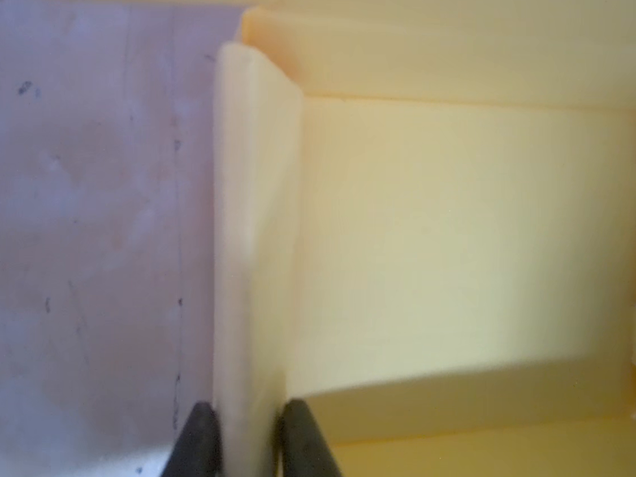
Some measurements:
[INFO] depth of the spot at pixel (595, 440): 14.1 centimetres
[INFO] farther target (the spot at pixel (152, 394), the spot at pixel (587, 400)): the spot at pixel (587, 400)
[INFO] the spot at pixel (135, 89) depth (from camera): 9.9 centimetres
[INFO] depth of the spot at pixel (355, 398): 12.3 centimetres
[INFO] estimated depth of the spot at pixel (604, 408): 15.0 centimetres
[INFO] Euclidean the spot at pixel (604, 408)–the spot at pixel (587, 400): 0.7 centimetres
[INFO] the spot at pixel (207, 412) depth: 8.6 centimetres
